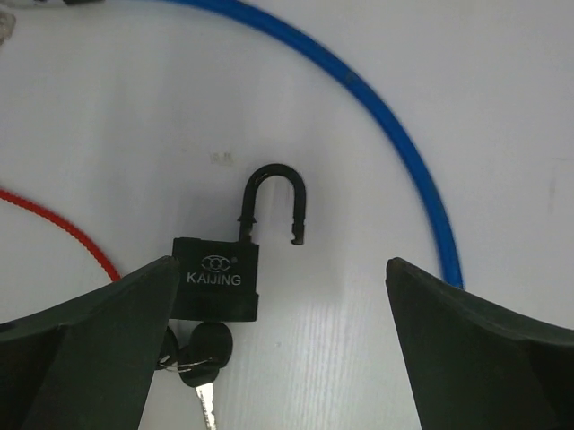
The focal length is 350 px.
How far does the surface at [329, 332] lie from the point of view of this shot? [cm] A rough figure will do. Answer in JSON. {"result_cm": 23}
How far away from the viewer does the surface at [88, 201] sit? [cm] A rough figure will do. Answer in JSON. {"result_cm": 23}
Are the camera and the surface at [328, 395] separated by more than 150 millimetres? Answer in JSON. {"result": true}
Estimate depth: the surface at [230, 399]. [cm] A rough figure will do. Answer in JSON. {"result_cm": 23}
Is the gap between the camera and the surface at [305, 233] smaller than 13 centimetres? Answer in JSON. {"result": false}
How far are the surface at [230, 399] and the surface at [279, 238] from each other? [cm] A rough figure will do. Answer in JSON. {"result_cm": 11}
